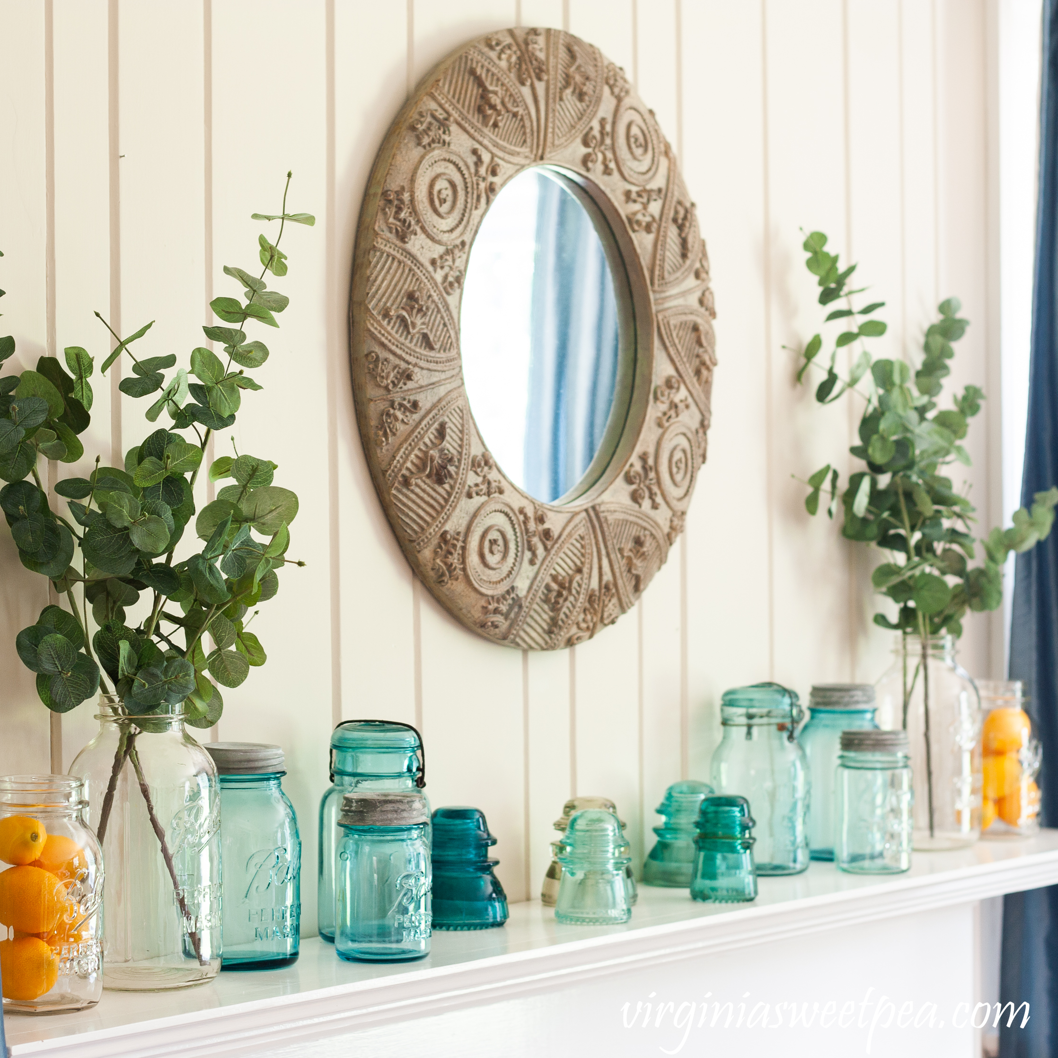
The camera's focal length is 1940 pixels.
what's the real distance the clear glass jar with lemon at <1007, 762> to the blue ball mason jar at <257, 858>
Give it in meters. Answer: 0.97 m
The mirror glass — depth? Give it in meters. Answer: 1.90 m
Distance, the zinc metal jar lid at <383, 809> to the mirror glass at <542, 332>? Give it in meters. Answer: 0.53 m
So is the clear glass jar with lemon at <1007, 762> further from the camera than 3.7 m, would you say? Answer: No
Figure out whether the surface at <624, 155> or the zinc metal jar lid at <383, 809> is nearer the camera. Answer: The zinc metal jar lid at <383, 809>
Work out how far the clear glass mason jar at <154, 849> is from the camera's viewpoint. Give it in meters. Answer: 1.52 m
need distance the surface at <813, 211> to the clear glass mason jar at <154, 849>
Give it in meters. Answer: 1.11 m
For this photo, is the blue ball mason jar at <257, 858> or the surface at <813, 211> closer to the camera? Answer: The blue ball mason jar at <257, 858>
